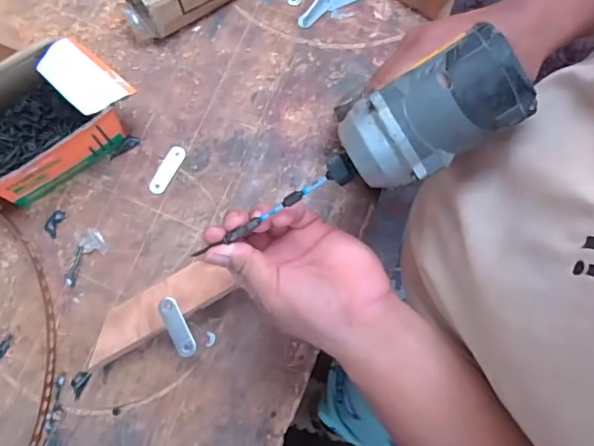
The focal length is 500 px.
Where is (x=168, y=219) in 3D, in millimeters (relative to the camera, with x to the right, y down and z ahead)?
(-133, -4, 503)

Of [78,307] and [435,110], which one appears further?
[78,307]

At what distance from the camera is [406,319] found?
0.326 meters

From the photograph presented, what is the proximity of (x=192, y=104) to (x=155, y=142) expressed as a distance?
59 mm

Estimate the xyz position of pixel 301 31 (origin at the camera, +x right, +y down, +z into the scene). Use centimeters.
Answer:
(0.4, -21.7, 55.5)

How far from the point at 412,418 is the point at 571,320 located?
0.142m

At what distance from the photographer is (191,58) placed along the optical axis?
0.544 m

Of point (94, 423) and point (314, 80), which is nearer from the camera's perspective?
point (94, 423)

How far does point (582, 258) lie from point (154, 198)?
39.8 centimetres

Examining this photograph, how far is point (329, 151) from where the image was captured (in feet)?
1.739

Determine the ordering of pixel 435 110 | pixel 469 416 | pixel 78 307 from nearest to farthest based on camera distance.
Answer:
1. pixel 435 110
2. pixel 469 416
3. pixel 78 307

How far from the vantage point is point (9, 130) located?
0.481 meters

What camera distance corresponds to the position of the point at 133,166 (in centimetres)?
51.3

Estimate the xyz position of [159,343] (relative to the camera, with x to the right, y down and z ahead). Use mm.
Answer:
(-134, 115, 477)

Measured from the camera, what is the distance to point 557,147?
265 millimetres

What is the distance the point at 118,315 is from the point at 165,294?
4.5 centimetres

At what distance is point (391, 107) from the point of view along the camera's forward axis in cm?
27.4

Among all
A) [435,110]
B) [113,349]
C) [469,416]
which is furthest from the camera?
[113,349]

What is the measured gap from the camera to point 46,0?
0.549 metres

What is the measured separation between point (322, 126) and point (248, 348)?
0.796 feet

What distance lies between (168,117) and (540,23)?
0.359 meters

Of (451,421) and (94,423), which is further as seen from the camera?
(94,423)

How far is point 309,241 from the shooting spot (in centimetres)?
35.8
